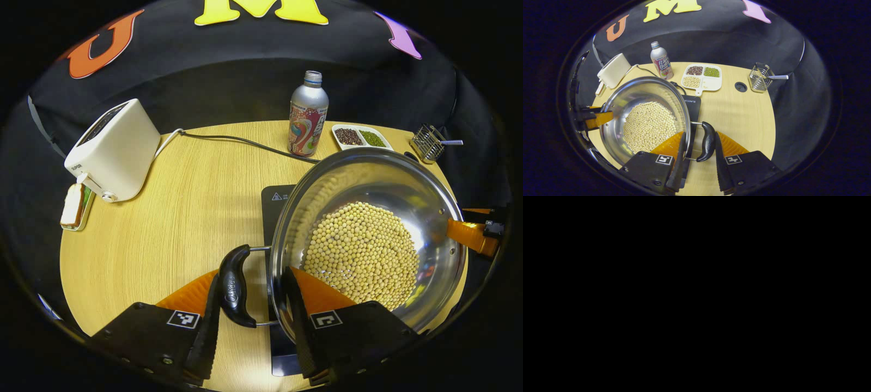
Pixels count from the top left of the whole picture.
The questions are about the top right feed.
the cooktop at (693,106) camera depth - 24.0 cm
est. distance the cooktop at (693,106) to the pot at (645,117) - 14.1 cm
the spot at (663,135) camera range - 18.2 cm
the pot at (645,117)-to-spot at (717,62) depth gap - 30.4 cm
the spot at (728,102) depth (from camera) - 28.9 cm
